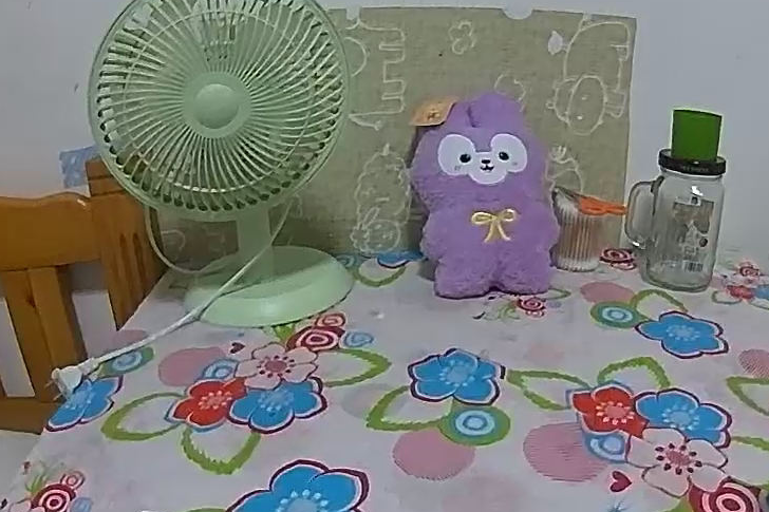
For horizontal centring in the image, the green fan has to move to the right.
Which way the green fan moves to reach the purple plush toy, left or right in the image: right.
